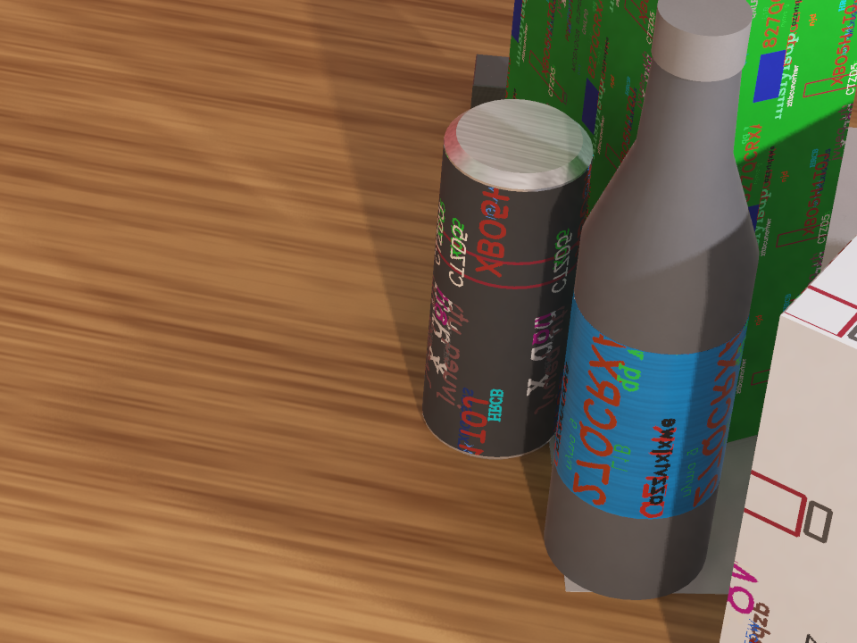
Input: How far is the bottle located at <658, 324> away from the can located at <504, 276> in cm? No need to be exact. Number only.
Output: 9
Input: How far is pixel <1, 193> away from pixel <520, 248> in cm? No need to be exact. Number only.
Output: 28
Input: How far is pixel <720, 553> away from pixel <124, 449> in cm? No need to be exact. Number only.
Output: 23
Input: How far is pixel <506, 44> away from pixel <523, 306> in cm? No need to be exact. Number only.
Output: 30
Input: How far away from the viewer does pixel <506, 44> sit in cm? No need to be exact. Number only.
Output: 125
Input: How far away does the bottle located at <658, 324> sit from the point where this was shot in cm? No need to be exact. Number only.
Output: 90
Input: Estimate how far from the lens the can located at <504, 276> is. [cm] No need to be exact. Number only.
Output: 97
Input: Which is closer to the camera if you compare pixel <720, 553> and pixel <268, 109>?
Output: pixel <720, 553>
